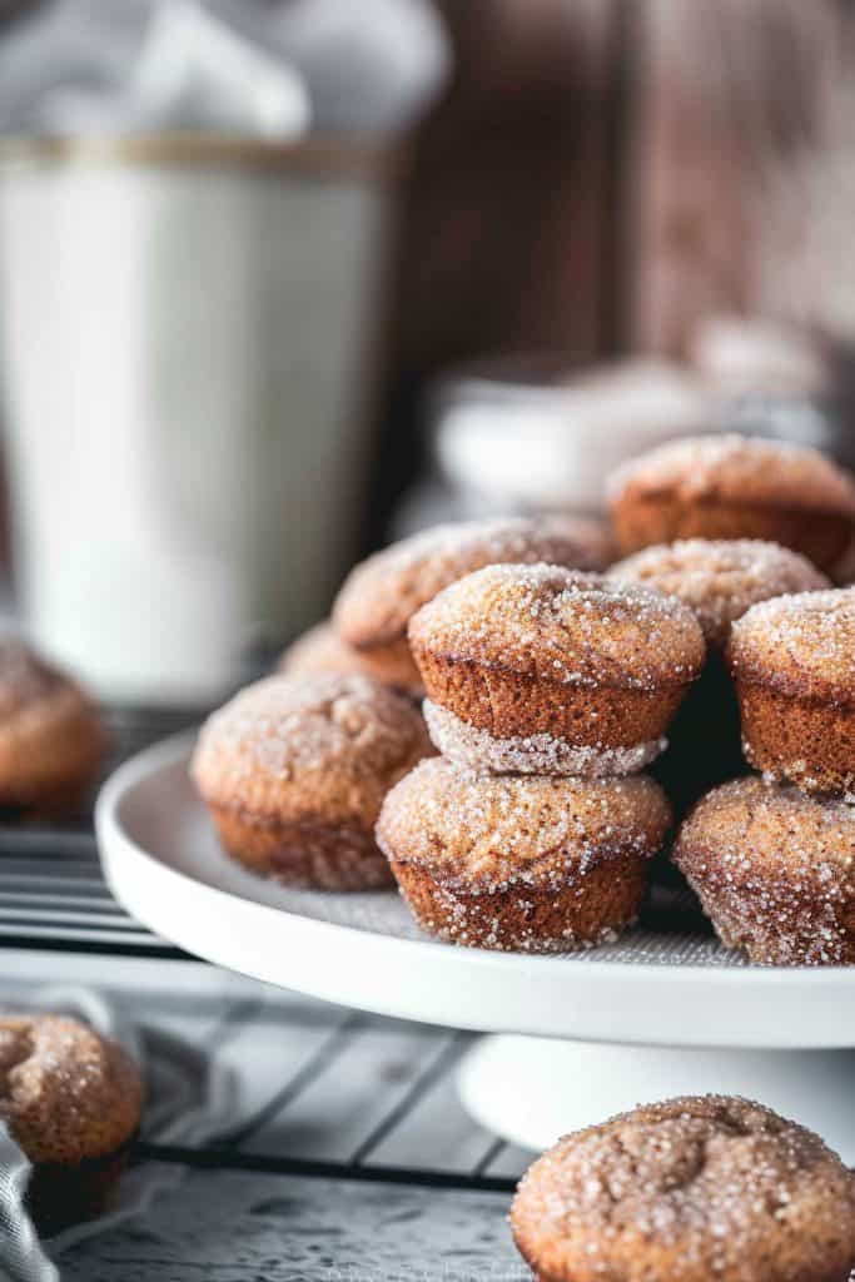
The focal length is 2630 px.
> The snickerdoodle muffin @ (552, 671) is how far from the camera? Round it. Reply in plain English.
It's roughly 62 centimetres from the lens.
> In terms of distance from the camera, by what margin does pixel (354, 1046) exceed pixel (595, 780)? Round it. Reply in plain English.
About 17 centimetres.
> Compute the depth of pixel (752, 953) in camera coordinates. Round it. Reply in plain English.
Pixel (752, 953) sits about 63 centimetres away.
> Work out how far pixel (550, 910) is from the camera's viewpoint. Round it. Reply in plain English.
64 centimetres or so.
